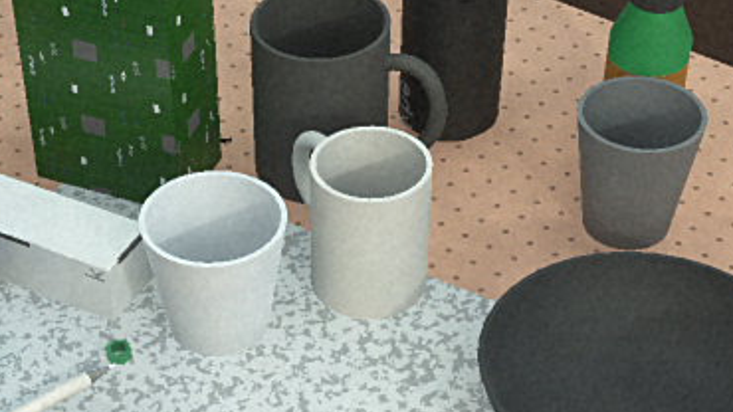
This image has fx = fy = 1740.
depth reading for the point at (619, 351) ... 37.0 inches
the box @ (115, 48) distance to camera ... 38.3 inches
depth at the pen @ (30, 411) ... 35.4 inches
depth to the jar @ (456, 12) ... 40.3 inches
the point at (171, 236) distance from viewpoint ... 37.3 inches
dist the jar @ (456, 12) to the point at (619, 351) ... 8.8 inches
3D distance between the box @ (115, 48) and the pen @ (30, 411) ... 8.4 inches
